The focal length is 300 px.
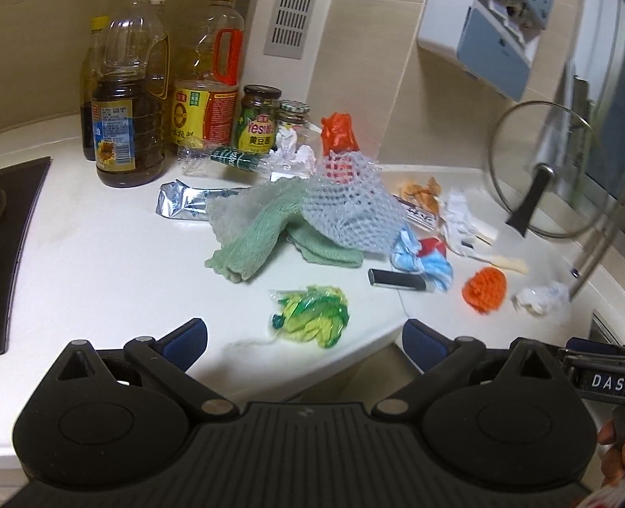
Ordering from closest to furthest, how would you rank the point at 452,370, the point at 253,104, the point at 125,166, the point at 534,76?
the point at 452,370, the point at 125,166, the point at 253,104, the point at 534,76

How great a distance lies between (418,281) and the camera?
32.9cm

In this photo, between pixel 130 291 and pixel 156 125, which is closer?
pixel 130 291

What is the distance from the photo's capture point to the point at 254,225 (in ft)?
0.873

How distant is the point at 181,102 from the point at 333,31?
305 mm

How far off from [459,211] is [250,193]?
0.312 meters

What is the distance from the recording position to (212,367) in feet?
0.674

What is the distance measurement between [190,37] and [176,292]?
378 mm

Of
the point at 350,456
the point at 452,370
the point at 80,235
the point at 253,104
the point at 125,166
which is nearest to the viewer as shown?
the point at 350,456

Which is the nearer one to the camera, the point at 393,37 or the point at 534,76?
the point at 393,37

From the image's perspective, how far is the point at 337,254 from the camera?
0.312 m

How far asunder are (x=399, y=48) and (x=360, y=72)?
88mm

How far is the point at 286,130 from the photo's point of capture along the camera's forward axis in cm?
44.6

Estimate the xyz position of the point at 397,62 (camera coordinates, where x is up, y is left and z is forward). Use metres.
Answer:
(0.277, -0.125, 0.357)

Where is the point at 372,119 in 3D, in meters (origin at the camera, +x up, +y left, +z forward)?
(0.209, -0.095, 0.427)

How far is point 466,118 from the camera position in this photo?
19.77 inches

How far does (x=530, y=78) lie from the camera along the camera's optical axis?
0.502 m

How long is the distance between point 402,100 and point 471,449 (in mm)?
447

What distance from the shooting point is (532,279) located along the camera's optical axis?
16.87 inches

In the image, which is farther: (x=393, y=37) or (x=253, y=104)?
(x=253, y=104)

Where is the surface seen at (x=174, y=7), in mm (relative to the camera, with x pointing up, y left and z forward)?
(402, 224, 323)

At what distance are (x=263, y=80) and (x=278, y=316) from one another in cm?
44.9

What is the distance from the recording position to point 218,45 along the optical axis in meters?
0.356
